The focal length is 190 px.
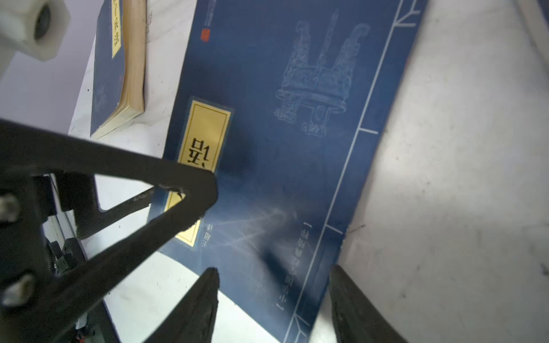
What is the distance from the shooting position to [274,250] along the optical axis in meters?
0.115

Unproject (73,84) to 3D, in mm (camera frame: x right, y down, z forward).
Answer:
(-378, -145, 368)

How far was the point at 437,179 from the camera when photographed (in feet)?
0.285

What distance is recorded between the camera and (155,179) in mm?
79

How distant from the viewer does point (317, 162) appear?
0.343ft

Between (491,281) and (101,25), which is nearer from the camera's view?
(491,281)

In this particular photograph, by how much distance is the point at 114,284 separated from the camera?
0.067 metres

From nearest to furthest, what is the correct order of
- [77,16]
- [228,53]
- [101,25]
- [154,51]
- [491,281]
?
1. [491,281]
2. [228,53]
3. [154,51]
4. [101,25]
5. [77,16]

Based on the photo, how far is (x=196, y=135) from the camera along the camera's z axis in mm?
133

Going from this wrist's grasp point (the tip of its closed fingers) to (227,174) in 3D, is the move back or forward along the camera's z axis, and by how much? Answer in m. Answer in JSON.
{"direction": "forward", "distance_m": 0.033}

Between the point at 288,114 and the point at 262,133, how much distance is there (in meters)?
0.019

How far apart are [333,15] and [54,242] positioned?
506 millimetres

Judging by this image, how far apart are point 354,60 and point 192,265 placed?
163 millimetres

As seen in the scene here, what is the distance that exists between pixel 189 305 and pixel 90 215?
0.127 metres

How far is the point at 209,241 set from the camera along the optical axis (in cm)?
13.6

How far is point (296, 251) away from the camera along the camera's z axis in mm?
109

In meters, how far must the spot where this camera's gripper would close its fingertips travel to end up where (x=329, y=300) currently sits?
0.039

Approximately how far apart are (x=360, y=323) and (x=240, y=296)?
0.086m

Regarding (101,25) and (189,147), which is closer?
(189,147)

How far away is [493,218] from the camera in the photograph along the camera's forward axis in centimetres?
7.7

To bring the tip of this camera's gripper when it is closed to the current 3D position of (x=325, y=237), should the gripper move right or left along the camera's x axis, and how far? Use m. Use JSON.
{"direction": "right", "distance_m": 0.030}

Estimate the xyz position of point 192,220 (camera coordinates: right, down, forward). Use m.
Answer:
(-0.036, 0.023, 0.089)

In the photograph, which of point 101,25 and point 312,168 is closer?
point 312,168

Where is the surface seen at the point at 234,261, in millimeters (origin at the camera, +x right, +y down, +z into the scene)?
(-25, 59, 128)

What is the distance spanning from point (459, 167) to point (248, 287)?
0.126 metres

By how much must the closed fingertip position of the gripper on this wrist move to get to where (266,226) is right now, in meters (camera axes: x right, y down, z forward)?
(-0.002, -0.016, 0.024)

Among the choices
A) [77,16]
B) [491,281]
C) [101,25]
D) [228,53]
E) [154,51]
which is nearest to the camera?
[491,281]
